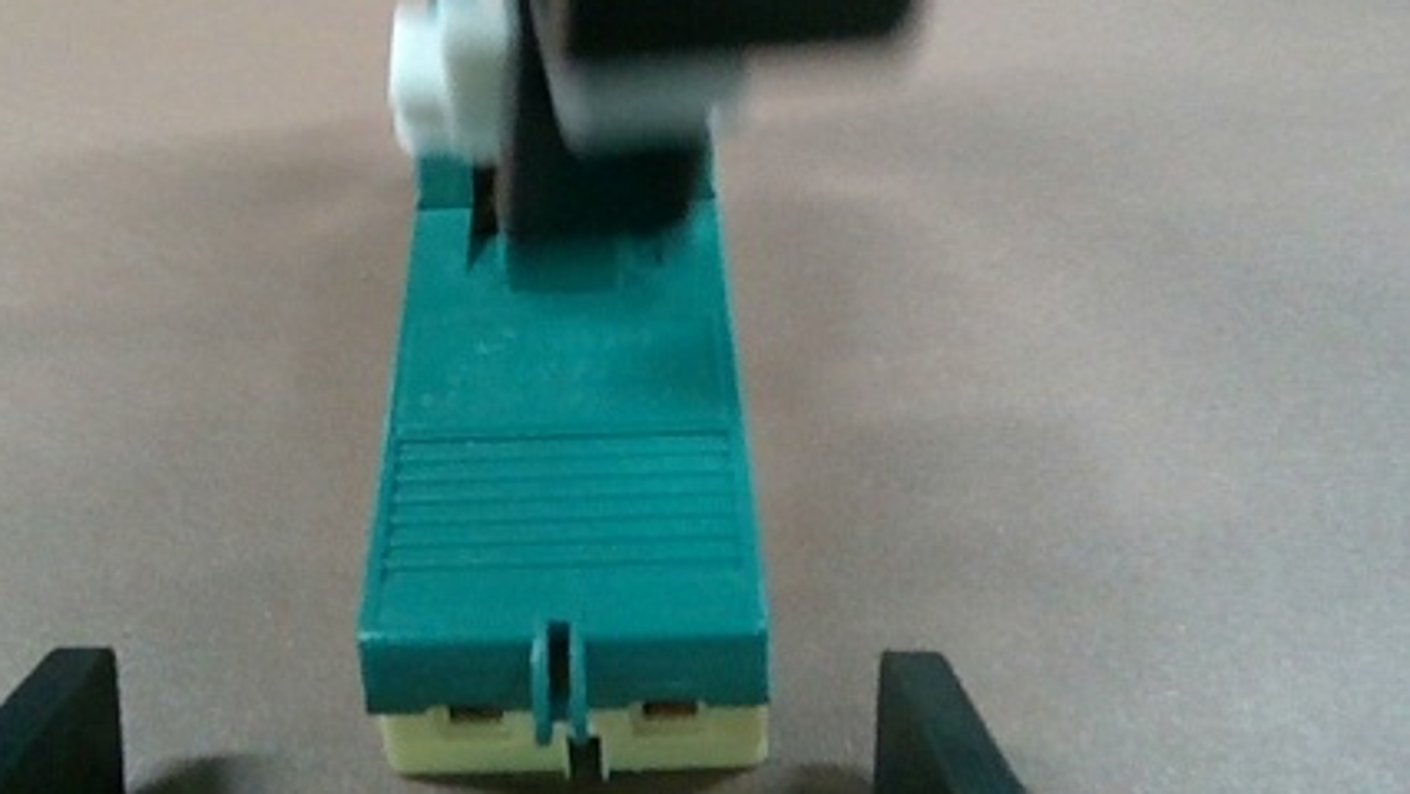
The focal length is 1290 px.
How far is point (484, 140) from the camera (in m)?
0.169
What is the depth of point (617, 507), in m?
0.142
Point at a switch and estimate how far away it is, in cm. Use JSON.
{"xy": [567, 511], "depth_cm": 14.2}
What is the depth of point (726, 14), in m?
0.111
